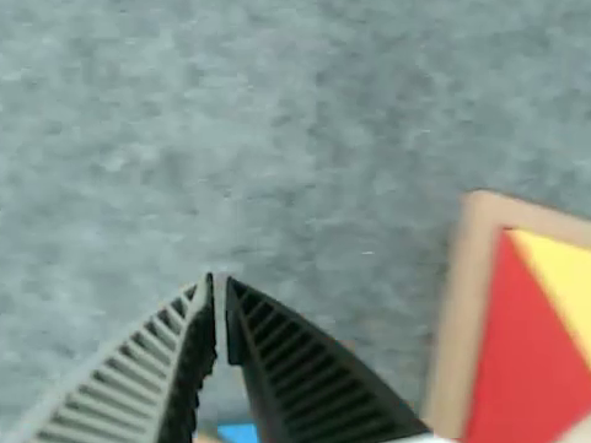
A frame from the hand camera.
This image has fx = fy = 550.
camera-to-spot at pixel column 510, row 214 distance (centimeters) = 19.9
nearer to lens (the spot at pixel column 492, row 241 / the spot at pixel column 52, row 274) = spot at pixel column 52, row 274
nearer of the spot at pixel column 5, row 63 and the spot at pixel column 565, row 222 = spot at pixel column 5, row 63
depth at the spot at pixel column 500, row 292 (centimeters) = 18.9
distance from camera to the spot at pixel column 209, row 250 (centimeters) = 17.8
